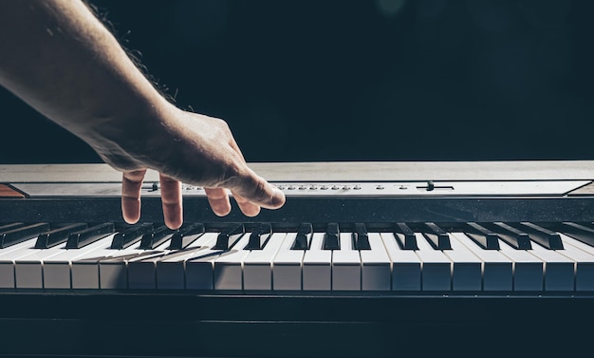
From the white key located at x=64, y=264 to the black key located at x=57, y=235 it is 0.065 metres.
